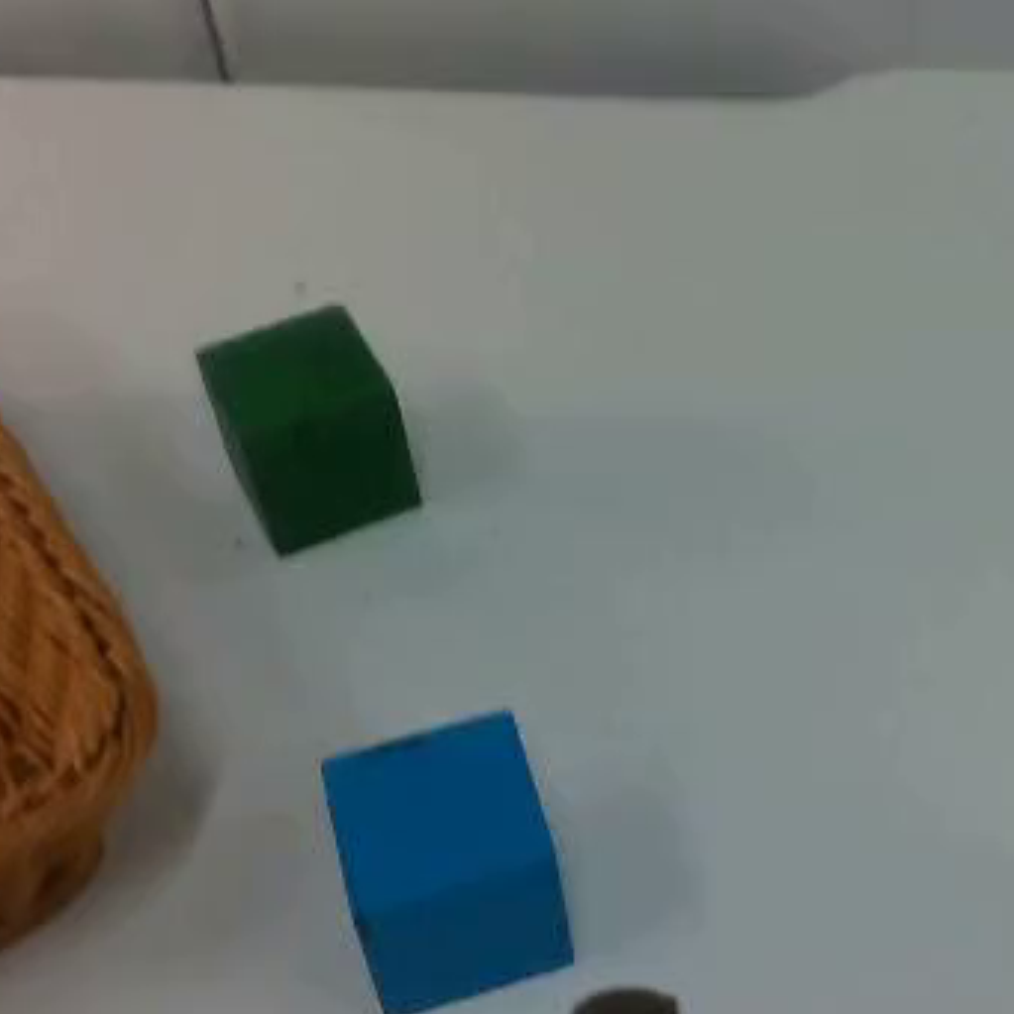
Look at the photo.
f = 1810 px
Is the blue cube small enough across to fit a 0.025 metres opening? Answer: no
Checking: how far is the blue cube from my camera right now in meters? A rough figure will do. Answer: About 0.43 metres.
